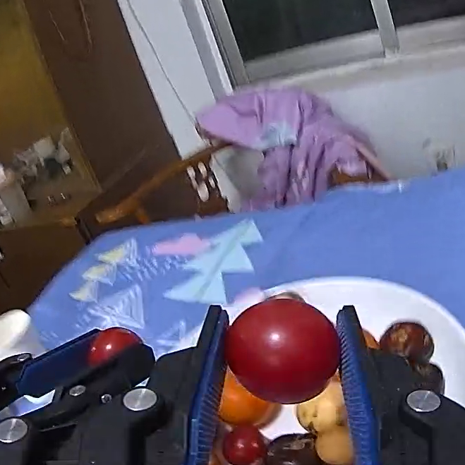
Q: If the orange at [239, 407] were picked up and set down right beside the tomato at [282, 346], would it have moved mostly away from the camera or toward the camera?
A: toward the camera
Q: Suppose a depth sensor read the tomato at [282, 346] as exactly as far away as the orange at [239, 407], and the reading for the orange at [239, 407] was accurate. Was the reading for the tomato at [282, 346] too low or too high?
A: too high
